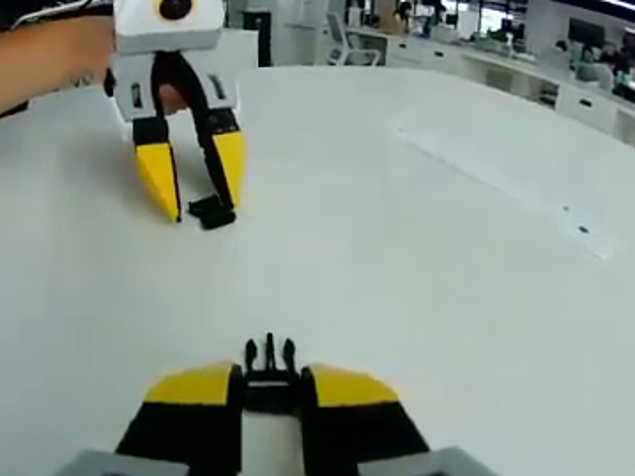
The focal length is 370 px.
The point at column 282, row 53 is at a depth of 429.7 cm.
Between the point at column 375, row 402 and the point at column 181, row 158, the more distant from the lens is the point at column 181, row 158.
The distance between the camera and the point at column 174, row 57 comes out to 23.0 cm.
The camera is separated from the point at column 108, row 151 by 29.1 cm.
